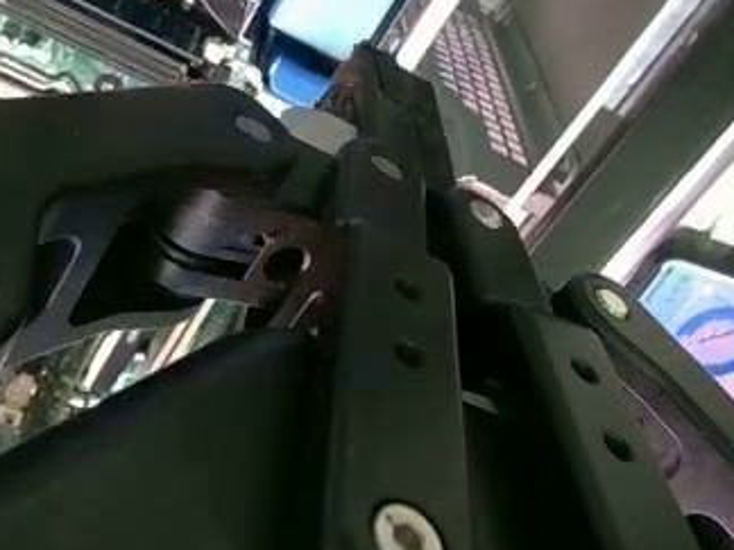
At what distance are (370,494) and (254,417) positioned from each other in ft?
0.050

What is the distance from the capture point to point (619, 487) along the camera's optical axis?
8.6 centimetres

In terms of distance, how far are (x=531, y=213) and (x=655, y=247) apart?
0.763 ft

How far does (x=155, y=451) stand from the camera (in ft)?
0.241

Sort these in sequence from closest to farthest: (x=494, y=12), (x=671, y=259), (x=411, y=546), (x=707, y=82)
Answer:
1. (x=411, y=546)
2. (x=707, y=82)
3. (x=494, y=12)
4. (x=671, y=259)

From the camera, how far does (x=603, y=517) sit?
8.3 cm

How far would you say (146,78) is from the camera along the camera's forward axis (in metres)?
0.347

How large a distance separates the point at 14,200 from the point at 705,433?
0.085 metres

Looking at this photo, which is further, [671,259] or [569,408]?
[671,259]

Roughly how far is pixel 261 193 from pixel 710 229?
1.174ft

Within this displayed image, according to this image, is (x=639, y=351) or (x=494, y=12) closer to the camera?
(x=639, y=351)

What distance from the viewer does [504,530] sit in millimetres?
86

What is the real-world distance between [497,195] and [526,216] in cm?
1.1

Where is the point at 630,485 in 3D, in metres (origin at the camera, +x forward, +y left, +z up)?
(0.088, -0.024, -0.019)

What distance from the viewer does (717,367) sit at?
0.463m

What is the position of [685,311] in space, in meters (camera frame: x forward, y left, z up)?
(0.438, -0.150, -0.016)

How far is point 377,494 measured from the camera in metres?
0.071

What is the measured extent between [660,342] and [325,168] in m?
0.051

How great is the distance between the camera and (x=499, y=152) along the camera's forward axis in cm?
24.5

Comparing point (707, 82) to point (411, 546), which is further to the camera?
point (707, 82)

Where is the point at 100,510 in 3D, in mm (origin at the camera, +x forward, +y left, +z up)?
(67, 19, -17)

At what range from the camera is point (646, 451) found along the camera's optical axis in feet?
0.311

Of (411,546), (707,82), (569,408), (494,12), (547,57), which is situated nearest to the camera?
(411,546)
